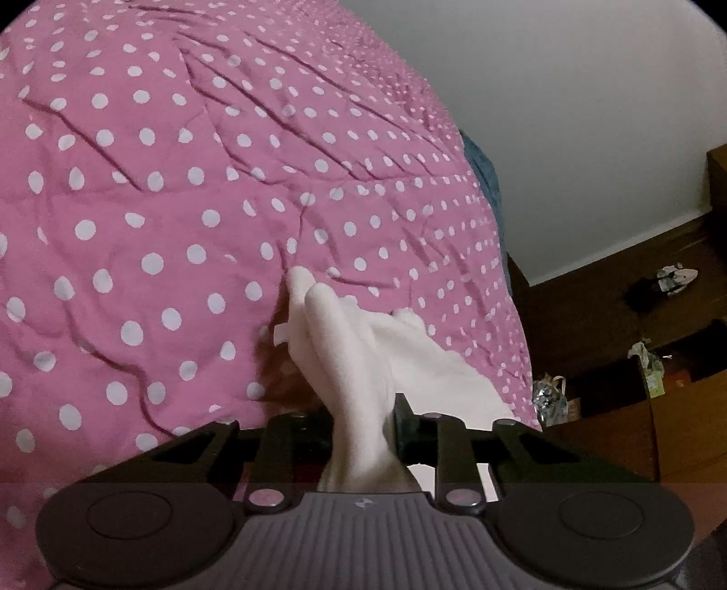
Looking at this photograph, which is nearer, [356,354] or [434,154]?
[356,354]

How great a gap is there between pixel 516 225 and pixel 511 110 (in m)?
0.94

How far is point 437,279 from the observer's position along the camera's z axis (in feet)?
0.93

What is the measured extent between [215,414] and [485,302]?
0.960 feet

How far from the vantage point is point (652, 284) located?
1822mm

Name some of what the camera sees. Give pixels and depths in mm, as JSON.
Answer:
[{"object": "pink polka-dot bedspread", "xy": [136, 204], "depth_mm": 118}, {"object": "white garment", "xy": [346, 345], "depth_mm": 132}]

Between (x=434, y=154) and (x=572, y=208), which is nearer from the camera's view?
(x=434, y=154)

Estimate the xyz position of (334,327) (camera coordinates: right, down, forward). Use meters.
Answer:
(-0.012, 0.004, 0.134)

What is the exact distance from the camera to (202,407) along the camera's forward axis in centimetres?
12.8

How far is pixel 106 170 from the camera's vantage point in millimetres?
105

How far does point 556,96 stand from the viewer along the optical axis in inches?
56.94

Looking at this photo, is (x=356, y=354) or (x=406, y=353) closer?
(x=356, y=354)

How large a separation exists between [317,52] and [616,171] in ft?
8.00

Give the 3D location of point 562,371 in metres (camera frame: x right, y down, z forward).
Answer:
(1.394, 0.385, 2.072)

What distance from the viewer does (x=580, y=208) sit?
2054 mm

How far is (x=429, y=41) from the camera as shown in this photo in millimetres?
1351

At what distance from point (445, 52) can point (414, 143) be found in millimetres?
1767

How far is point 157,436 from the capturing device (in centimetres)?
10.9
